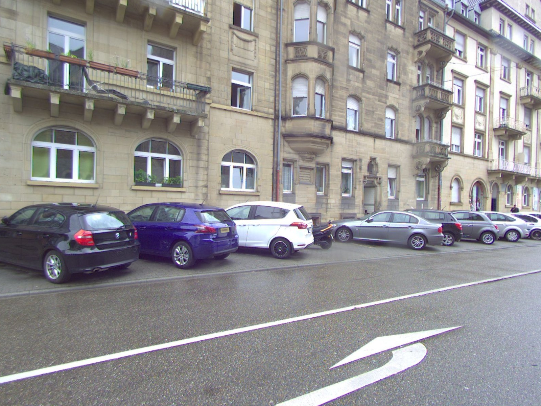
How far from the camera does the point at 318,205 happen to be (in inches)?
734

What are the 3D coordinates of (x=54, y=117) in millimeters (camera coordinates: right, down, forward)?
(-7348, -2800, 10979)

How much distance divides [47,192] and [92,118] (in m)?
2.93

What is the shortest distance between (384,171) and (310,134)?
743 cm

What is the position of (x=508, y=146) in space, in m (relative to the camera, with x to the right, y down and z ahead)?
(22.02, -5.06, 32.29)

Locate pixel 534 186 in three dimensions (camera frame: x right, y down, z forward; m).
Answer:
(26.98, -1.57, 35.73)

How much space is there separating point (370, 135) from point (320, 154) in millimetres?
4371

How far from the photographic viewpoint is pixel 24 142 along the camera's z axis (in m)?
10.5

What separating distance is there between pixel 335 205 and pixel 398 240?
6155 mm

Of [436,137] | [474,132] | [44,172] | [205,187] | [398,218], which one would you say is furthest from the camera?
[474,132]

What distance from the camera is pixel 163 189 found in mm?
13173

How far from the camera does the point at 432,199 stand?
82.3 feet

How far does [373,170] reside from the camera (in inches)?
842

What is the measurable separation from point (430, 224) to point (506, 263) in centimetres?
341

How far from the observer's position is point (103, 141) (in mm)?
11894

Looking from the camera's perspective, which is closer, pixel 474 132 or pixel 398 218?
pixel 398 218

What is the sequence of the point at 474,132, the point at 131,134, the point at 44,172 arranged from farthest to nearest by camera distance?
the point at 474,132 > the point at 131,134 > the point at 44,172

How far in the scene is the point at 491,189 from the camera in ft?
102

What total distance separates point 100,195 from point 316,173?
39.0ft

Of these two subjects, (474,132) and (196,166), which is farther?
(474,132)

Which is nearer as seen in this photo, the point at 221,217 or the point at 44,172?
the point at 221,217

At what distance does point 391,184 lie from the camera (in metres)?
22.9

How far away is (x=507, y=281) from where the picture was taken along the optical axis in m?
7.44
